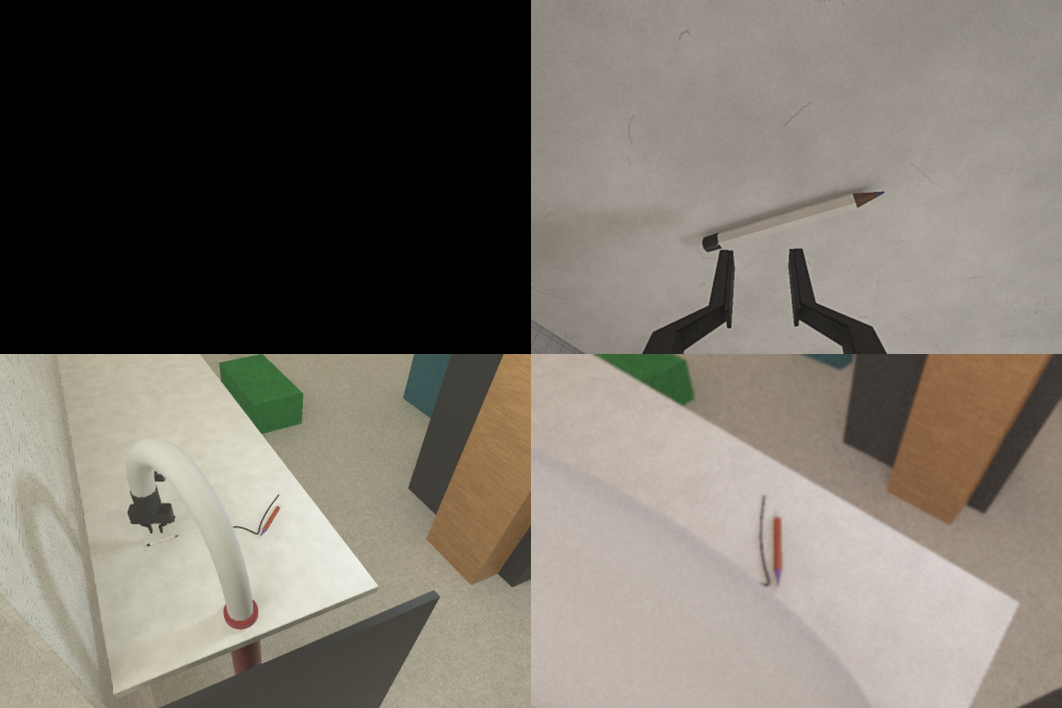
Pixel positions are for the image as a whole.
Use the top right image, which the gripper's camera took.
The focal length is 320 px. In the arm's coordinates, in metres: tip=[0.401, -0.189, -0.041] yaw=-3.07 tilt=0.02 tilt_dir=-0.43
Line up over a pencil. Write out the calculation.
Pencil: at (787, 220)
Spot straight below the gripper: (761, 205)
Error right in the picture ≈ 0.015 m
Error up in the picture ≈ -0.004 m
Picture right, in the arm's axes = (cos(yaw), sin(yaw)) = (cos(-3.07), sin(-3.07)) = (-0.997, -0.072)
Picture up, in the arm's axes = (-sin(yaw), cos(yaw)) = (0.072, -0.997)
Move = error right * picture right + error up * picture up = 0.015 * (-0.997, -0.072) + (-0.004) * (0.072, -0.997) = (-0.015, 0.003) m
Target = tip + move = (0.401, -0.189) + (-0.015, 0.003) = (0.386, -0.186) m
Length of the move = sqrt((-0.015)^2 + 0.003^2) = 0.015 m
Lined up already (within 0.02 m)? 0.015 < 0.02, so yes
